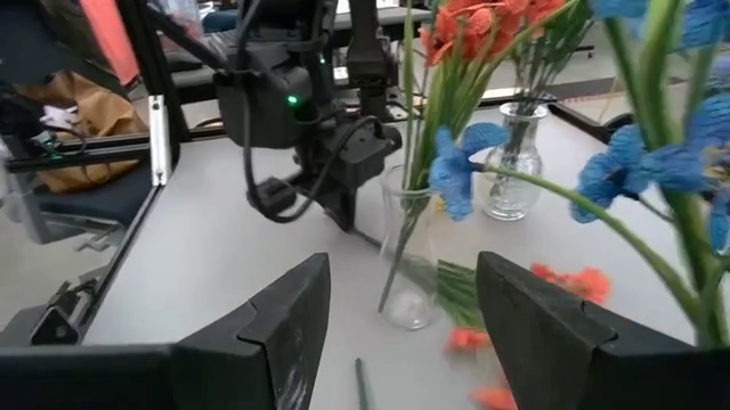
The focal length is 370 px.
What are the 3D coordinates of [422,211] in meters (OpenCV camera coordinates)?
(0.039, 0.003, 0.275)

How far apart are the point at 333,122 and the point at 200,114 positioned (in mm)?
558

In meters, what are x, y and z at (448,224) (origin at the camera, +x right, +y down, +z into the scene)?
(0.098, 0.021, 0.456)

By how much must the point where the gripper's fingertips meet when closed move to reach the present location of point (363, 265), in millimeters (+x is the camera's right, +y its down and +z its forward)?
(-17, 44, 290)

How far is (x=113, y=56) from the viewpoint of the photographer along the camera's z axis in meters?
1.380

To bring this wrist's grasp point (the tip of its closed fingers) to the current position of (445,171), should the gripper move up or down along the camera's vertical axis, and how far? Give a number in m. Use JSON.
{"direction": "up", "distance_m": 0.032}

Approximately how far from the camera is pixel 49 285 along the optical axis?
1.575 m

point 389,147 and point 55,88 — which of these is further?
point 55,88

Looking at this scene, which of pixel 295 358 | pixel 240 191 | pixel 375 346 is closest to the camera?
pixel 295 358

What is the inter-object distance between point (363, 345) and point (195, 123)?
610mm

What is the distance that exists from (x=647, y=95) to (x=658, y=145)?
1.3 cm

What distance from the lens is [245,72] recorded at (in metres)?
0.270

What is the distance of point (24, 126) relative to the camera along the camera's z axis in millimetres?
591

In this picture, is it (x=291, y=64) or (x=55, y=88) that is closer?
(x=291, y=64)

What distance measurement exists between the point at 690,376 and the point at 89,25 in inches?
68.79

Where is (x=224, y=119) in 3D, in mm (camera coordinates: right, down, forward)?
(-119, -73, 301)

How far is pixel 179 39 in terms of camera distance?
0.560 meters

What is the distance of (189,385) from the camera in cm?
3.7

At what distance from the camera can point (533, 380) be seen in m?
0.076

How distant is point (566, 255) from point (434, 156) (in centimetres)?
24.3

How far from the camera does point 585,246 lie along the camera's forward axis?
0.413 meters

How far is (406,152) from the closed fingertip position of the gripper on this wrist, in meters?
0.169

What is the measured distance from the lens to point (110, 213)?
3.518ft

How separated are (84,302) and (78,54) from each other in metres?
1.332

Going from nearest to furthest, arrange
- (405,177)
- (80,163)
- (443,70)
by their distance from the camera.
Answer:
(443,70) < (405,177) < (80,163)

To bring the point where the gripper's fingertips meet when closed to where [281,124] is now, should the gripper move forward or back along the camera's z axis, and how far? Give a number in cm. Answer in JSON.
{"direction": "forward", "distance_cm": 17.8}

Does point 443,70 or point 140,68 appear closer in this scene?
point 443,70
